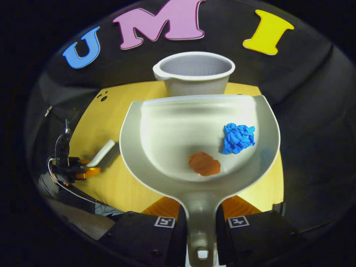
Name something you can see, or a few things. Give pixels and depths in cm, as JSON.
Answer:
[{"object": "desk", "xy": [118, 185], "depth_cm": 36.0}, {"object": "bin", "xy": [194, 72], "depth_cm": 40.5}, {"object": "loaded dustpan", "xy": [200, 122], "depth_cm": 16.5}]

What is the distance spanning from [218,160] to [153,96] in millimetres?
535

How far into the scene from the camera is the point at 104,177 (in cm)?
38.2

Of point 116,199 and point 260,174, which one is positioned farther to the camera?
point 116,199

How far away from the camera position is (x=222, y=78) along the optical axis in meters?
0.24

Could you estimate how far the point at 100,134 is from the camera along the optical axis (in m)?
0.50

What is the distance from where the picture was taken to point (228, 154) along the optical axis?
0.14 m

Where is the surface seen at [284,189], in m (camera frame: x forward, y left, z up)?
(0.265, -0.389, -0.245)

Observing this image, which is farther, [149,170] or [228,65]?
[228,65]

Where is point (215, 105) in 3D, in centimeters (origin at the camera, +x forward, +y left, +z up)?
(15.9, -5.2, 4.7)

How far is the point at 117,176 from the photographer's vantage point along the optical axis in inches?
14.97

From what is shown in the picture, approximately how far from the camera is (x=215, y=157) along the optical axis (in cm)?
14.7

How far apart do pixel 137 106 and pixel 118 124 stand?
39.4 cm

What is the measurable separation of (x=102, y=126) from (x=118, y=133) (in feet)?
0.49

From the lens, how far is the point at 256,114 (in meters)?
0.14

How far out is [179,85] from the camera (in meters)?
0.27

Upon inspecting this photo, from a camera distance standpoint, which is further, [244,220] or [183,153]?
[183,153]

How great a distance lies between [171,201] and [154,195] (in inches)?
10.92
